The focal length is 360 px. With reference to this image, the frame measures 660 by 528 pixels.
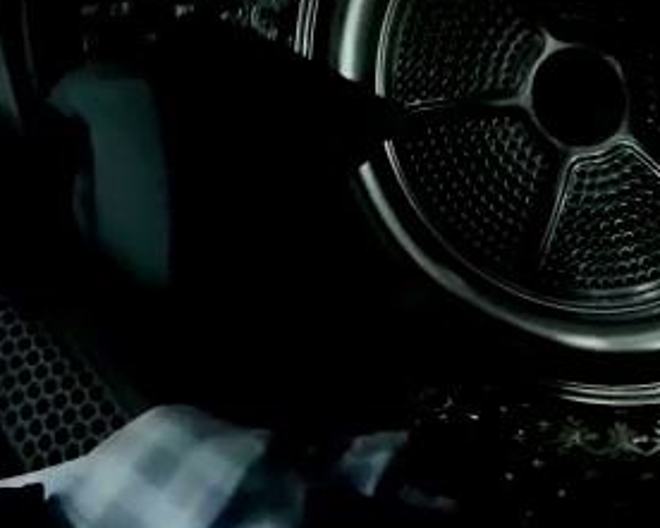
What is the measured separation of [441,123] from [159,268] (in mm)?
380

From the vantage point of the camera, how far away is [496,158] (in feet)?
1.332

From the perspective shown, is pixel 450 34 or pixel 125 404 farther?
pixel 450 34

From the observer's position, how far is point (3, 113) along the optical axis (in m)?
0.107

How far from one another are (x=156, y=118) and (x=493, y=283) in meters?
0.409

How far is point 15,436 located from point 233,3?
395 mm

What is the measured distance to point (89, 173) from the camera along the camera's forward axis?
11.1cm

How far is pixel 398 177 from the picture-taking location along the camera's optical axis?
463 millimetres

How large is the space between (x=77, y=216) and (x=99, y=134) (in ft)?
0.140

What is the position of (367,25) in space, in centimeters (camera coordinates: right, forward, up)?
(5.8, 40.0, 26.4)

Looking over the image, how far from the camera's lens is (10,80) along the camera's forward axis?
108 millimetres

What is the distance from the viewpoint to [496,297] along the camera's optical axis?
0.432 m

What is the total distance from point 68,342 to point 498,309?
0.431 meters

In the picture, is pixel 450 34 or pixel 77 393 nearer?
pixel 77 393

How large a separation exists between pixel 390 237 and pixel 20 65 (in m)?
0.402

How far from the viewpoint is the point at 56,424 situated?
0.093 m

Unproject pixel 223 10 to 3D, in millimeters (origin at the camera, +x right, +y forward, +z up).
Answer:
(-80, 312, 246)

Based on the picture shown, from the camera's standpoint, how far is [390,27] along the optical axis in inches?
15.87

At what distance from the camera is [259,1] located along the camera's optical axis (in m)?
0.346

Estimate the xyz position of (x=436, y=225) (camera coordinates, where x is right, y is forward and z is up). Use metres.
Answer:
(0.126, 0.460, 0.046)
